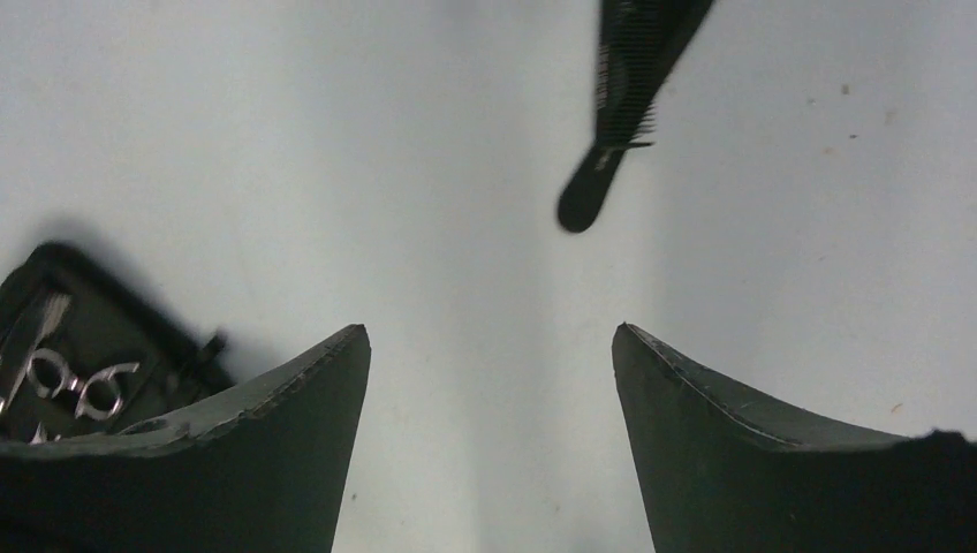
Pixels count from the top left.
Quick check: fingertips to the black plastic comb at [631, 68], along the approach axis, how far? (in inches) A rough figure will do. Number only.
6
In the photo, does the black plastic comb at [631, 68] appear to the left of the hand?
No.
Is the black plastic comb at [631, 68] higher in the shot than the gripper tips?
Yes.
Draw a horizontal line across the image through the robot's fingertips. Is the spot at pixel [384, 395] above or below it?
Below.
